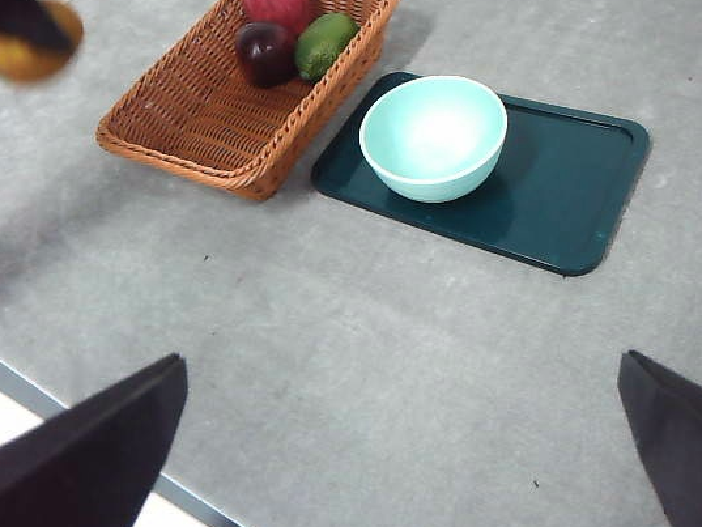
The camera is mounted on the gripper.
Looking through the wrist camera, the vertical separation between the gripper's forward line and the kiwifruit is 4.6cm up.
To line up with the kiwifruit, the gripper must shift left.
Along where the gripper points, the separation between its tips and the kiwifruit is 30.3cm.
